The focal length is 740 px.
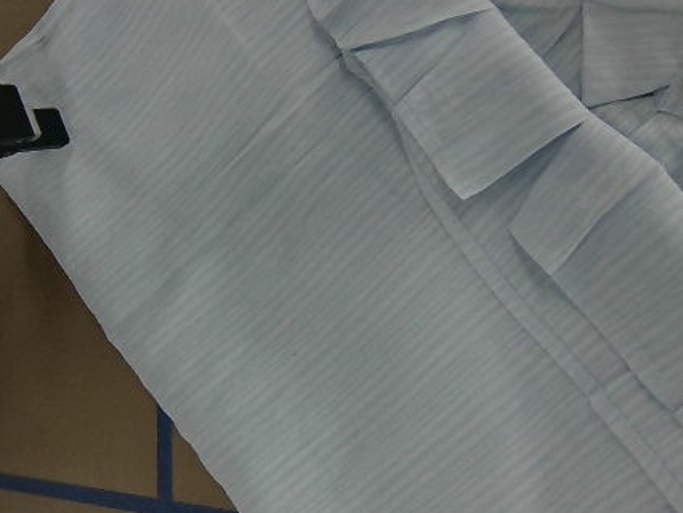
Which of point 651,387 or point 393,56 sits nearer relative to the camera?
point 651,387

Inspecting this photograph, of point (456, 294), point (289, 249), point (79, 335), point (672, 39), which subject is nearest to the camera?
point (672, 39)

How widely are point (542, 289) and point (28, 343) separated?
29.7 centimetres

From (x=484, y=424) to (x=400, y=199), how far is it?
0.366ft

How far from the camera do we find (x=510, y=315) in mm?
339

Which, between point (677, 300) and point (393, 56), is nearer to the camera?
point (677, 300)

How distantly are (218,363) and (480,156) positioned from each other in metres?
0.172

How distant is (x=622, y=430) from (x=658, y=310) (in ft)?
0.179

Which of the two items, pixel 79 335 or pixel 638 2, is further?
pixel 79 335

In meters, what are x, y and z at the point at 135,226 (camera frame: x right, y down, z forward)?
(-0.114, -0.016, 0.408)

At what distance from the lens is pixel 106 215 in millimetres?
415

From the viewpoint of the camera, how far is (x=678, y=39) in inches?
12.14

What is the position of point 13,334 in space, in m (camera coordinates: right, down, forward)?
(-0.196, 0.046, 0.444)

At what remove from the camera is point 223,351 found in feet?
1.285

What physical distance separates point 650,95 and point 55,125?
30.9cm

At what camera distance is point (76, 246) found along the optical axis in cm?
42.2

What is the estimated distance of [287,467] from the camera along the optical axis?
38.0 centimetres

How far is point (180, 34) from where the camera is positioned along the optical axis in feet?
1.293

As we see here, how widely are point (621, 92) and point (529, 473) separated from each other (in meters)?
0.174

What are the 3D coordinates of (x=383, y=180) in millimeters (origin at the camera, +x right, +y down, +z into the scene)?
(21, -37, 357)

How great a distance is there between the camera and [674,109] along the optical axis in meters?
0.311

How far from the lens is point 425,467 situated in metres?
0.358

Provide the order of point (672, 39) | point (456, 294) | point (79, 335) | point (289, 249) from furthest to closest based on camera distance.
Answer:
point (79, 335) → point (289, 249) → point (456, 294) → point (672, 39)
